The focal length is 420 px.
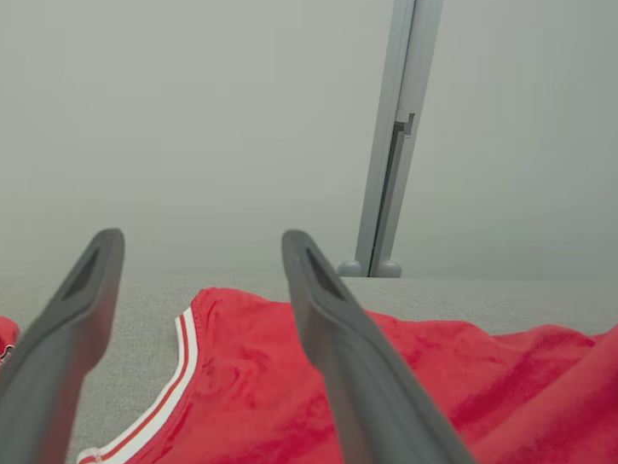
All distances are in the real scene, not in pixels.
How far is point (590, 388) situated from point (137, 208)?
63.3cm

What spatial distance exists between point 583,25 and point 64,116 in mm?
823

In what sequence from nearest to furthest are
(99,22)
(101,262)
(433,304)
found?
1. (101,262)
2. (433,304)
3. (99,22)

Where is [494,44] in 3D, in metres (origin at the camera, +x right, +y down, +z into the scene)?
(0.280, -0.287, 0.693)

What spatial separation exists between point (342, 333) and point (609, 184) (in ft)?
2.98

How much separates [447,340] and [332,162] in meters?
0.44

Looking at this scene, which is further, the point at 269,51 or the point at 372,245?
the point at 372,245

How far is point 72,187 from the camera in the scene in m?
0.66

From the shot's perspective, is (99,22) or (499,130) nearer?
(99,22)

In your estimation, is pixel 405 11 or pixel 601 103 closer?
pixel 405 11

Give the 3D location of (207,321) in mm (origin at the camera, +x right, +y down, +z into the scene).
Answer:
(-82, 74, 336)

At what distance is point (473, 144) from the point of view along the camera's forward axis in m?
0.76

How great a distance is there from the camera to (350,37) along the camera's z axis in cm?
64.8

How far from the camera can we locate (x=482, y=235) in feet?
2.74

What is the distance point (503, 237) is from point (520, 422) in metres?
0.62

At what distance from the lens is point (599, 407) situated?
0.31m

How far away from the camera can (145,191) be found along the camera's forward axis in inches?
27.13

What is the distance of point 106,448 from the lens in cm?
23.2

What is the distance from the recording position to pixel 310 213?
75.9 centimetres

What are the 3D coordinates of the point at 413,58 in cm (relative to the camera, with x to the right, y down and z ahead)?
(15.9, -27.0, 68.1)

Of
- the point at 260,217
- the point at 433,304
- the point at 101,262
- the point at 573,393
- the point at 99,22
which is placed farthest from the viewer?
the point at 260,217

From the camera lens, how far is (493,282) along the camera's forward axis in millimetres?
522

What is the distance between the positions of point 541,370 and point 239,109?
51.7 centimetres
